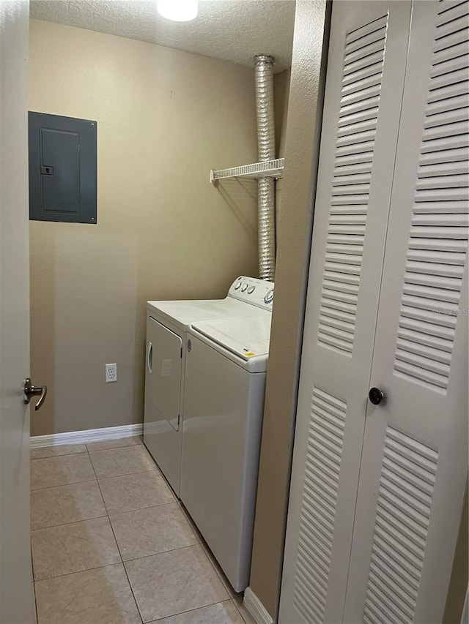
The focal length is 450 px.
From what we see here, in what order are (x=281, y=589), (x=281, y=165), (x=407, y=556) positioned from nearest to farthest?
(x=407, y=556), (x=281, y=589), (x=281, y=165)

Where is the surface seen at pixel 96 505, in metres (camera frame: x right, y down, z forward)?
(-0.70, 0.97, 2.29)

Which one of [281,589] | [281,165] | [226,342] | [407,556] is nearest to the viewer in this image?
[407,556]

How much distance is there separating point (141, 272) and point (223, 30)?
142 cm

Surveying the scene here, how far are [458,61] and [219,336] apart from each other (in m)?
1.27

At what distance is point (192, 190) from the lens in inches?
114

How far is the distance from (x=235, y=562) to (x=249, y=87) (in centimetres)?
267

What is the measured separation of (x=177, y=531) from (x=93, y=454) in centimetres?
89

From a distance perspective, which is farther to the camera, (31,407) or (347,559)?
(31,407)

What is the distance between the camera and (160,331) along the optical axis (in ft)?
8.38

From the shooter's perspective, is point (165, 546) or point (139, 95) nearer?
point (165, 546)

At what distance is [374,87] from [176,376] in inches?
64.0

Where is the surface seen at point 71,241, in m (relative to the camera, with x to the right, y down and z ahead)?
(-0.95, -0.41, 2.64)

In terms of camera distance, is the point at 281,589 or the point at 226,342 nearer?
the point at 281,589

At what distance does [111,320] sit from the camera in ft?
9.29

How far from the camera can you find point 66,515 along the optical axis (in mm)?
2197

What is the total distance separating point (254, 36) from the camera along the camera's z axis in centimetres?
243

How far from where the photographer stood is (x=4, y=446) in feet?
2.93

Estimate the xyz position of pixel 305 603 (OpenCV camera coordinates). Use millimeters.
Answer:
(222, 909, 1413)

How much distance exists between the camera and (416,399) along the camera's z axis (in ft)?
3.40

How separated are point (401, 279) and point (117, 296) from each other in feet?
6.83

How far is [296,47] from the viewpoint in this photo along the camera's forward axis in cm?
138

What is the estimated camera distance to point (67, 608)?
1681 millimetres
